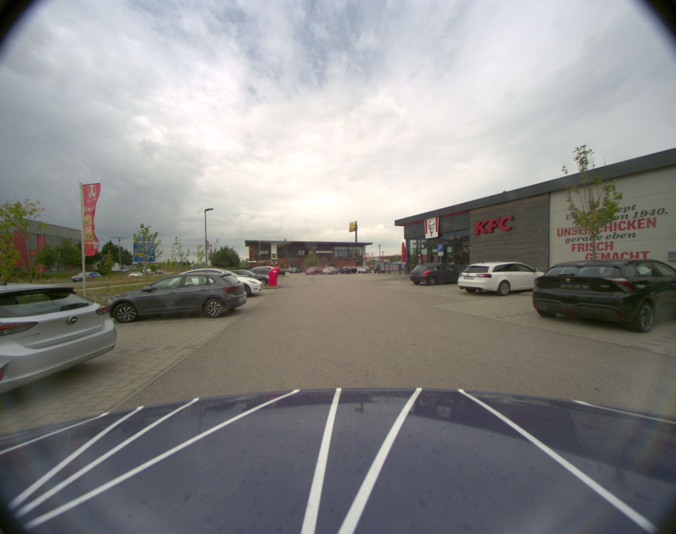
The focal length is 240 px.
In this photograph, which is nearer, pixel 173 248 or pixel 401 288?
pixel 401 288

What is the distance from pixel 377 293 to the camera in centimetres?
1358

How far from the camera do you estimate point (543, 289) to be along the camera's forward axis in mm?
5812

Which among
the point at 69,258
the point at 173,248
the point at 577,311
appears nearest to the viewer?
the point at 577,311

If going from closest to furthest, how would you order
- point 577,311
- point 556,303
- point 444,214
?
point 577,311 < point 556,303 < point 444,214

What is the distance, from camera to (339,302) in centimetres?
1071

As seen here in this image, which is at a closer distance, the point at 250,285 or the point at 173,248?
the point at 250,285

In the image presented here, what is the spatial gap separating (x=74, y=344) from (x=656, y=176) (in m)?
19.8

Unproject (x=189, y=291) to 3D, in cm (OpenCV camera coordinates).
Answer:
(-459, 68, 728)

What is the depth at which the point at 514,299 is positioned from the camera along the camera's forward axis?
10.1 metres

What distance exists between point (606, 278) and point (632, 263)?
9.91 meters

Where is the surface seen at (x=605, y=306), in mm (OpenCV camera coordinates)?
(5472, 759, 4886)

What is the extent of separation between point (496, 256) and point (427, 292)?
8028 millimetres

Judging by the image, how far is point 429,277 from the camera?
15408 mm

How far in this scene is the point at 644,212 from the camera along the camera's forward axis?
35.5 feet

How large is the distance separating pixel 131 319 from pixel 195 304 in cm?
185

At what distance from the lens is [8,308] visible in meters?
2.94

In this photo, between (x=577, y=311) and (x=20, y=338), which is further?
(x=577, y=311)

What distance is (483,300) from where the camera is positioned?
10.1 metres

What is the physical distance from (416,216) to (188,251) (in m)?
23.7

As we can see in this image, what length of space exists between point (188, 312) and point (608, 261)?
1885 cm

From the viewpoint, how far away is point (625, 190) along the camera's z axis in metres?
11.4

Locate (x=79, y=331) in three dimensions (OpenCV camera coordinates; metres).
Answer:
(-3.71, 0.88, 3.38)
